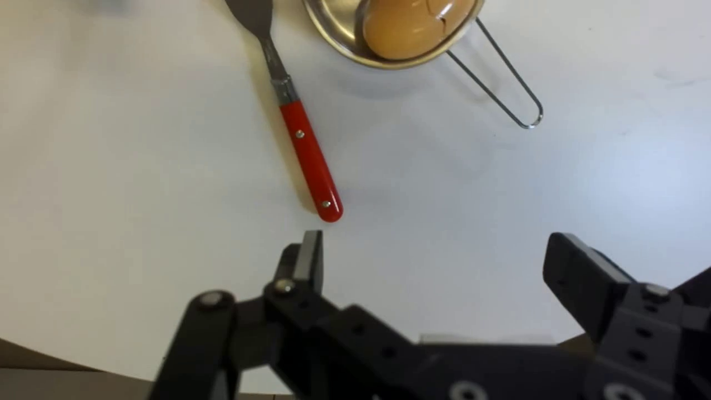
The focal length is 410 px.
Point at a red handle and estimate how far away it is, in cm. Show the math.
Position in the image: (314, 168)
Edge pixels: (290, 102), (334, 221)
Apparent size = √((334 - 290)² + (221 - 102)²) = 127 px
Real size ≈ 8.3 cm
Distance from the camera = focal length · real size / apparent size = 410 · 8.3 / 127 = 26.8 cm
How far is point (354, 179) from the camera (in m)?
0.280
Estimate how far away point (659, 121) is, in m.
0.270
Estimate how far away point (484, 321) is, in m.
0.326
